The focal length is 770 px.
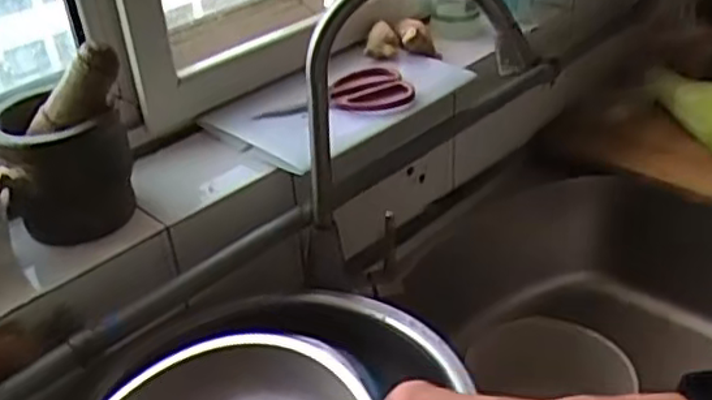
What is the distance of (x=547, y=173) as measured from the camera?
3.307 feet

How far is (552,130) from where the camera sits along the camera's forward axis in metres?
1.02

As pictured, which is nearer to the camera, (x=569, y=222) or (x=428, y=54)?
(x=428, y=54)

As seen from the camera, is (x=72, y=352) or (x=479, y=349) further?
(x=479, y=349)

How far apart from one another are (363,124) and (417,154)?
3.54 inches

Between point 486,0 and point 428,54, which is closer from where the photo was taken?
point 486,0

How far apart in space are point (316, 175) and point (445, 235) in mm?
347

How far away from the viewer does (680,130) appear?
1003 millimetres

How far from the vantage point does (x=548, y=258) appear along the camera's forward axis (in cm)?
106.3

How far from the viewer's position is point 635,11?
107.5cm

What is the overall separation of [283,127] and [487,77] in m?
0.24

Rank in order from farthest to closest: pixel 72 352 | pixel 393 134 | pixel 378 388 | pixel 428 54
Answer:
pixel 428 54 > pixel 393 134 > pixel 378 388 > pixel 72 352

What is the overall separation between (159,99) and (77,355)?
0.28 m

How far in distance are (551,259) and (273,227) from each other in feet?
1.67

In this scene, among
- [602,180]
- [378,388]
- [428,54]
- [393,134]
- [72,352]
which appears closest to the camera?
[72,352]

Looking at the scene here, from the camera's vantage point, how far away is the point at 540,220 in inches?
40.69

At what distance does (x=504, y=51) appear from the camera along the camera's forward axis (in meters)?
0.62

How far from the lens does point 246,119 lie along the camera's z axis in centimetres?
77.5

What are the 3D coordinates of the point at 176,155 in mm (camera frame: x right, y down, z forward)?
(-182, -45, 779)

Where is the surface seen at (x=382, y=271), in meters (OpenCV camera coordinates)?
(0.026, 0.072, 0.769)

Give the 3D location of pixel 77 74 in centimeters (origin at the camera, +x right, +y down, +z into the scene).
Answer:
(-21.3, -9.5, 58.8)

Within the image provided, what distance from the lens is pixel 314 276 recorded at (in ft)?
2.45

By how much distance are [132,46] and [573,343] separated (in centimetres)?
52.0
